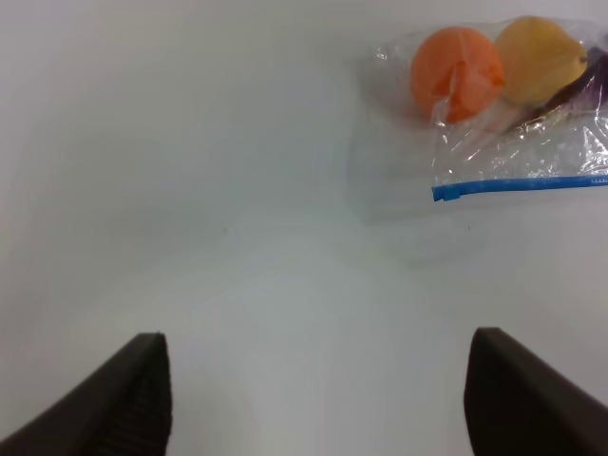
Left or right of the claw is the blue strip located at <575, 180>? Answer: right
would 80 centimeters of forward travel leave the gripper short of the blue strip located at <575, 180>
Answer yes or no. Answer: no
